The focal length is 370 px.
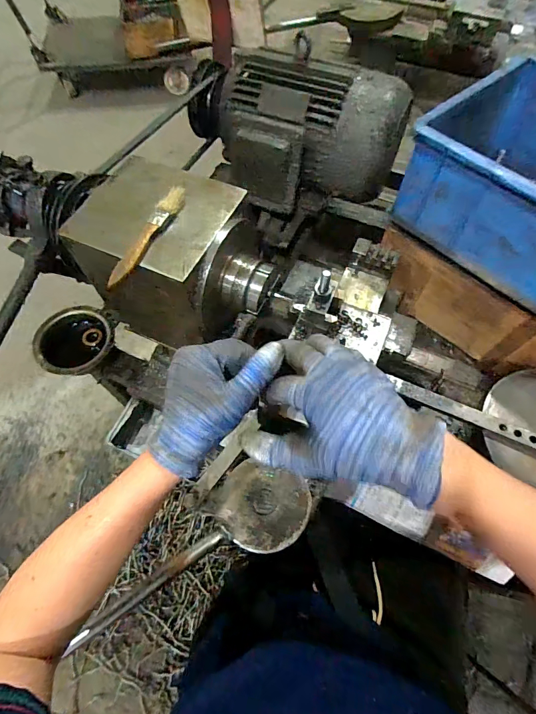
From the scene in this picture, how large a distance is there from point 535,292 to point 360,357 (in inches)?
14.58

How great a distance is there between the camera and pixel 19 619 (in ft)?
0.863

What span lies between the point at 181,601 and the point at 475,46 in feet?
5.453

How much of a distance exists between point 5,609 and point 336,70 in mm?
764

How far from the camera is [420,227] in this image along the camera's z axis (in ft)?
1.846

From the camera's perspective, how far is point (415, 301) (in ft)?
2.176

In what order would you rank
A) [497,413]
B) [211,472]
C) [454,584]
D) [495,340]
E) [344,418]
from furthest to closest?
[495,340]
[454,584]
[497,413]
[211,472]
[344,418]

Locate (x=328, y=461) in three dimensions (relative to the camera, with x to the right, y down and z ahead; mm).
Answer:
(40, 68, 245)

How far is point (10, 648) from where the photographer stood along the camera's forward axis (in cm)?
25.5

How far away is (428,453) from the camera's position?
0.240 metres

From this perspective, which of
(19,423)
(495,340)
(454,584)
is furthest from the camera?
(19,423)

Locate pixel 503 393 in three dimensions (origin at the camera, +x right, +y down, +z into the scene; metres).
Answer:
(0.311, 0.048, 0.494)

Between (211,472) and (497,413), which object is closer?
(211,472)

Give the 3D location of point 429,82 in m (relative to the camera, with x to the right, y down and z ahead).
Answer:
(0.491, -0.836, 1.139)

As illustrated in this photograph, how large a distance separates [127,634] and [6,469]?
0.707 meters

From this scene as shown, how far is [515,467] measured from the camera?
453 mm

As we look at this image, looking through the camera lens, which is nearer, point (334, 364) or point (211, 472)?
point (334, 364)

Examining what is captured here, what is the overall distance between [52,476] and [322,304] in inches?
51.45

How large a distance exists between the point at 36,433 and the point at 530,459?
5.018 ft

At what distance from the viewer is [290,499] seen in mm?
413

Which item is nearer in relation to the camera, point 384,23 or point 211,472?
point 211,472

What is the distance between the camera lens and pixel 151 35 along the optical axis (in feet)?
6.928

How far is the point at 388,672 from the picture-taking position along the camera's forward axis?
0.320 m
